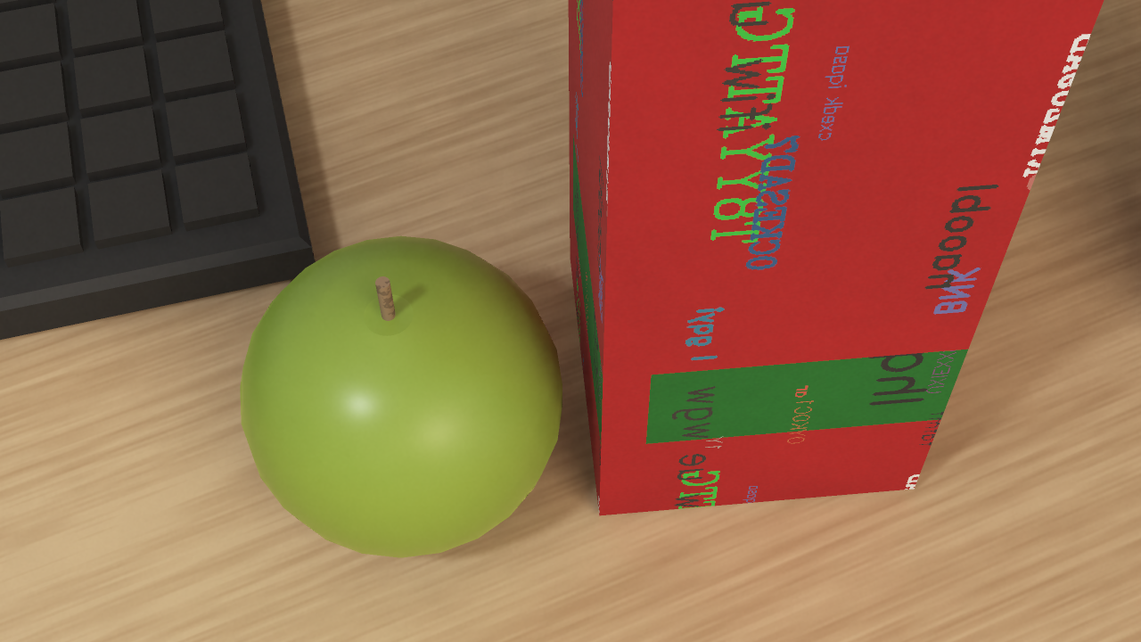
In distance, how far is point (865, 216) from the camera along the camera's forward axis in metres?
0.243

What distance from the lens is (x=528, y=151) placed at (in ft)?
1.225

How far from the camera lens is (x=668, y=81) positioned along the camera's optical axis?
213 mm

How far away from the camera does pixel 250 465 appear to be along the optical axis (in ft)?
1.076

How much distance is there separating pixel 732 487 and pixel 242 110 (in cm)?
14.2

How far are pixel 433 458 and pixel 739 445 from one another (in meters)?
0.061

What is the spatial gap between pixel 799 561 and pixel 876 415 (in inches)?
1.50

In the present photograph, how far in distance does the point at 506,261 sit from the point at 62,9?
126 millimetres

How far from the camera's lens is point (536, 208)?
1.195ft

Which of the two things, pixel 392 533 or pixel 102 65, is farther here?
pixel 102 65

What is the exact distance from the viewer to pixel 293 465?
0.282 meters

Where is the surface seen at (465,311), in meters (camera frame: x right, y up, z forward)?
(-0.019, 0.002, 0.284)

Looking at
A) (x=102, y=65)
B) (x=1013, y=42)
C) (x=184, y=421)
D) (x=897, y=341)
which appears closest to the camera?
(x=1013, y=42)

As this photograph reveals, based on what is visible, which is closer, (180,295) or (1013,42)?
(1013,42)

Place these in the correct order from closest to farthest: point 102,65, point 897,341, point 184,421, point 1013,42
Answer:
point 1013,42
point 897,341
point 184,421
point 102,65

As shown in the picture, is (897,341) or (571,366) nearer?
(897,341)

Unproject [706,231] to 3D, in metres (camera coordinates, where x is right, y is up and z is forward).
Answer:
(0.021, 0.014, 0.242)

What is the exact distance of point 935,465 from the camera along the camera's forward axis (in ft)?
1.075

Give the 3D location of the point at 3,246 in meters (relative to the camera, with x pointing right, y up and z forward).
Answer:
(-0.121, 0.016, 0.338)

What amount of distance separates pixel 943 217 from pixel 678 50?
2.37 inches

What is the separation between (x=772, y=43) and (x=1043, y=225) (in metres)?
0.174

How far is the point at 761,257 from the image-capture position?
249 millimetres

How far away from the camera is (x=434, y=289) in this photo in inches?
11.23
